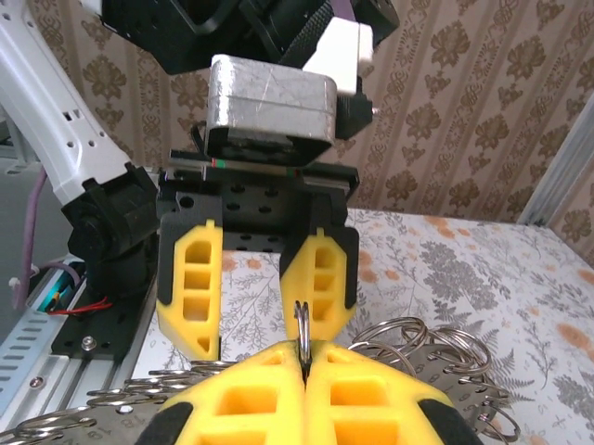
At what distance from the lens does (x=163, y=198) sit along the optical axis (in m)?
0.18

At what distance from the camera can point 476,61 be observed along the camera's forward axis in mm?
623

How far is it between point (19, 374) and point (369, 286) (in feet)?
1.32

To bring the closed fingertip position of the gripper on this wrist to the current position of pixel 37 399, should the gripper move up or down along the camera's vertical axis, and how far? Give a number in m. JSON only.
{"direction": "down", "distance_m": 0.122}

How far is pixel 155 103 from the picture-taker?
0.63 metres

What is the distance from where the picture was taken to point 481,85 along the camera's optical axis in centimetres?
64.7

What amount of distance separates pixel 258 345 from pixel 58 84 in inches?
12.73

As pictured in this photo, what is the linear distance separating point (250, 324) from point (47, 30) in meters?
0.55

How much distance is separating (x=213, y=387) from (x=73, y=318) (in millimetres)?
393

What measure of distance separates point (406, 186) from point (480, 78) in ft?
0.78

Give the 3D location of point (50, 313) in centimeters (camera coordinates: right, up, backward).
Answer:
(-26.7, -9.8, -38.4)

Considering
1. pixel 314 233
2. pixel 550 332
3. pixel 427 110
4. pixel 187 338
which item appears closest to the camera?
pixel 187 338

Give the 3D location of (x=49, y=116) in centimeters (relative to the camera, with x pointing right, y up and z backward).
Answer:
(-22.2, 9.4, -31.8)

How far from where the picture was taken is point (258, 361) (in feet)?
0.26

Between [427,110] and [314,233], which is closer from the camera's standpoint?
[314,233]

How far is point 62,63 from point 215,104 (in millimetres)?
635

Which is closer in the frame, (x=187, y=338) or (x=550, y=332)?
(x=187, y=338)

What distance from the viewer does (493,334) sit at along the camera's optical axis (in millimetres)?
467

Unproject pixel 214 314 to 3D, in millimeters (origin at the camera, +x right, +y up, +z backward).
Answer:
(-35, -38, -150)

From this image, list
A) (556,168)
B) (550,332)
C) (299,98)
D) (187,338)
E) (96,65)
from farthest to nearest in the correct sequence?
(556,168), (96,65), (550,332), (187,338), (299,98)

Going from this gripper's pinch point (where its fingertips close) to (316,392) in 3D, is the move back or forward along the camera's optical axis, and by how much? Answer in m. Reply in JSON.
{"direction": "back", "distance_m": 0.028}

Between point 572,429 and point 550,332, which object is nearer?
point 572,429

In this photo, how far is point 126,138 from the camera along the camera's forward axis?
0.66 metres

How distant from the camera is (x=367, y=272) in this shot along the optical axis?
20.98 inches

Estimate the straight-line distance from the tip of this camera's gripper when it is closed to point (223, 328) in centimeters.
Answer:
34.3

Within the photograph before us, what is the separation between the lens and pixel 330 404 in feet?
0.21

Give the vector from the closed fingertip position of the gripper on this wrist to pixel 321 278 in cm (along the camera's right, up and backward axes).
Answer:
(0.9, 0.9, -7.5)
